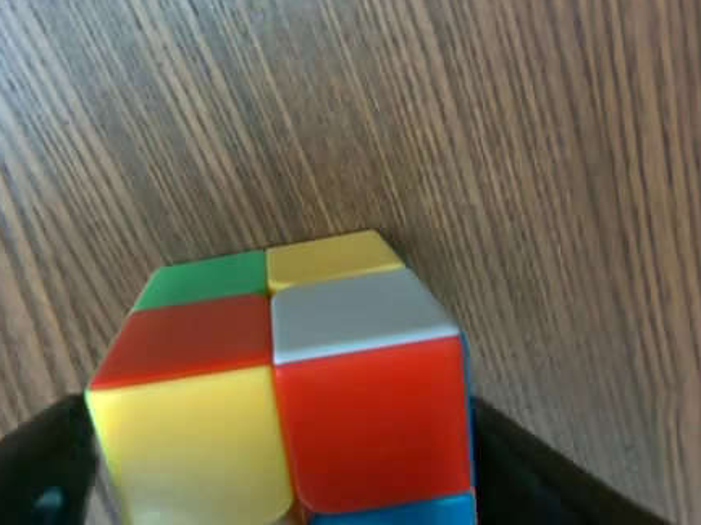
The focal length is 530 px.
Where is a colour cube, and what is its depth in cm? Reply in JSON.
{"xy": [278, 401], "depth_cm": 6.9}
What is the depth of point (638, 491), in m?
0.136
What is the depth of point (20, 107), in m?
0.106
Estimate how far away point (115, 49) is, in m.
0.104
